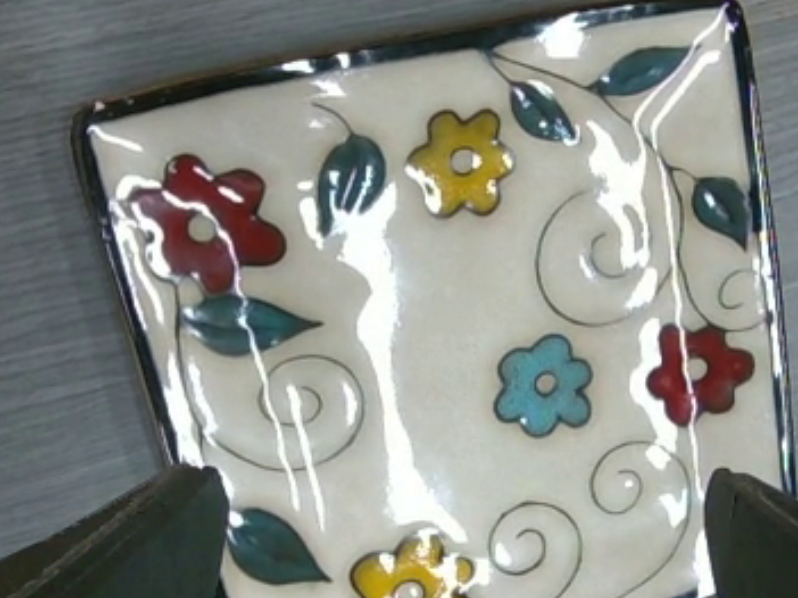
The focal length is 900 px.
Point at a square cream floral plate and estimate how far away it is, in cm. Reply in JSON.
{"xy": [446, 283], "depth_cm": 28.4}
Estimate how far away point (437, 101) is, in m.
0.267
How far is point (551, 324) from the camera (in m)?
0.299
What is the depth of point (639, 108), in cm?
28.9
